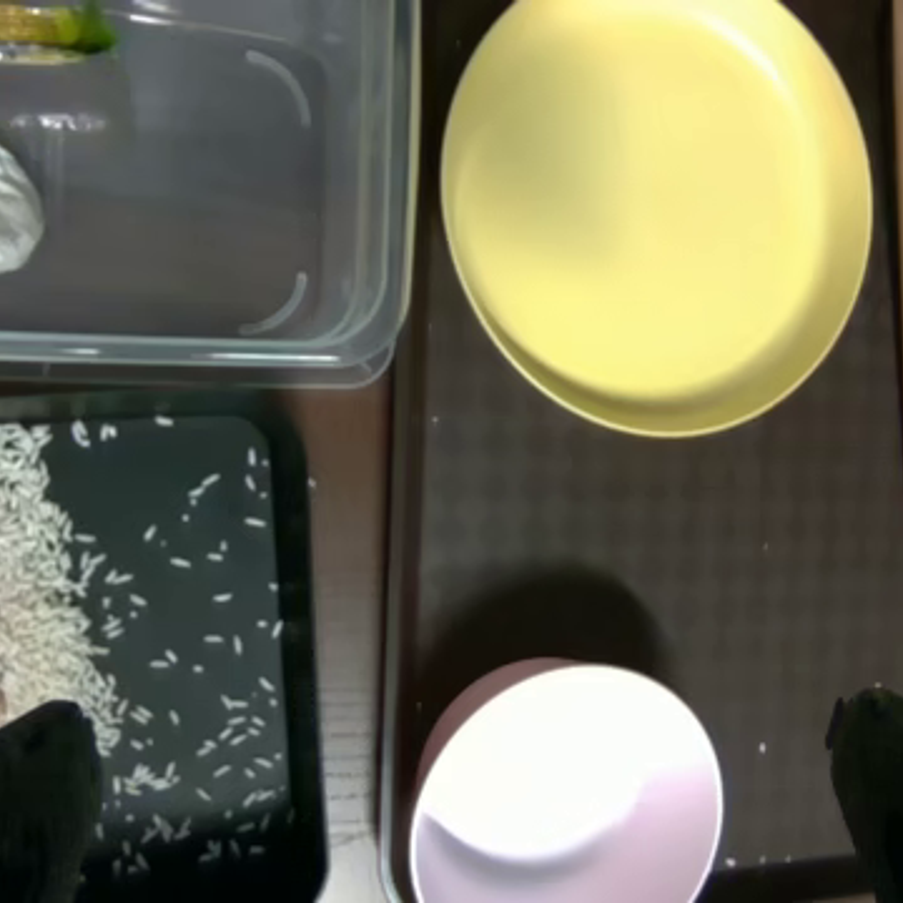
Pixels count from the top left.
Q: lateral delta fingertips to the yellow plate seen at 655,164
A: right 8.1cm
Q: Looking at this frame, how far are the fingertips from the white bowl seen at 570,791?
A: around 26.3cm
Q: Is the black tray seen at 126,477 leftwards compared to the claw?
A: yes
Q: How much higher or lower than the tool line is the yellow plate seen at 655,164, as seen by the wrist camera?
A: up 3.2cm
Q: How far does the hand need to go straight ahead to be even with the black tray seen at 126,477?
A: around 18.3cm
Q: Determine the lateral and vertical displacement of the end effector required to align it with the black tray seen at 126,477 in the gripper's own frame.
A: left 11.6cm; down 6.2cm
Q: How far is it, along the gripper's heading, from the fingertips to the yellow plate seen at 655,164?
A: around 28.0cm
